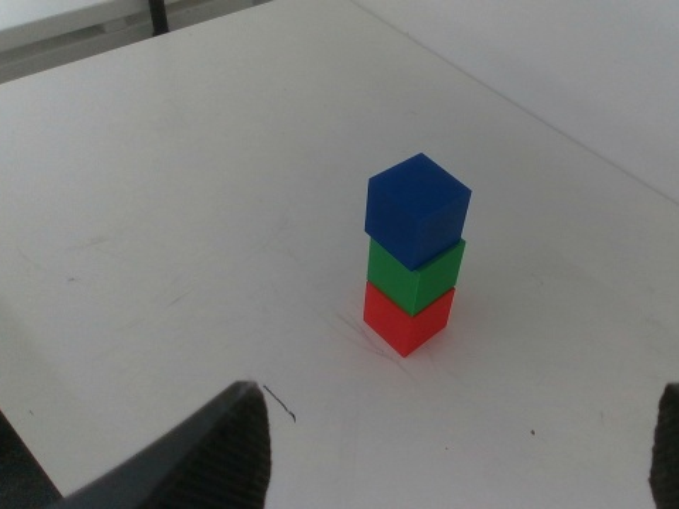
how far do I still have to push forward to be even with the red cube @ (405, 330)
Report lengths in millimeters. 339 mm
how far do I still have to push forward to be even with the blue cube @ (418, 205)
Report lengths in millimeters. 300 mm
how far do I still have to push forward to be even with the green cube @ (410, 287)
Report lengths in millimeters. 317 mm
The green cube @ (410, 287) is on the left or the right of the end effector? left
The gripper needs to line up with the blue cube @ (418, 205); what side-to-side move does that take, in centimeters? 1.5 cm left
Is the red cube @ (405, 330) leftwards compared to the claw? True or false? true
